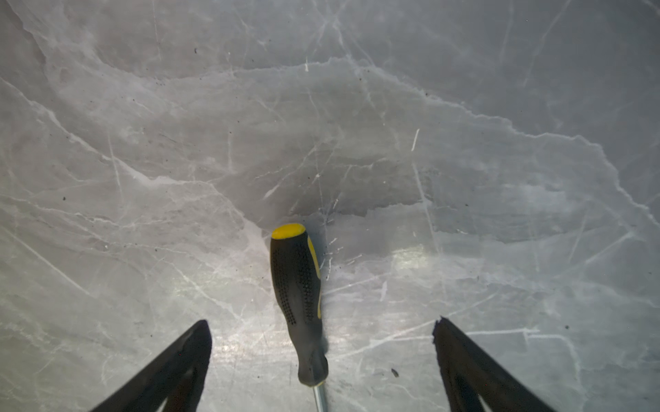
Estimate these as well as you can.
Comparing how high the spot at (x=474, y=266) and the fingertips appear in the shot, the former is higher.
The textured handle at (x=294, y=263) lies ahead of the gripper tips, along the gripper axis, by 26 mm.
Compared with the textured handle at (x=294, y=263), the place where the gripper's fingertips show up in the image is lower.
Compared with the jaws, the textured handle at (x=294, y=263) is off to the left.
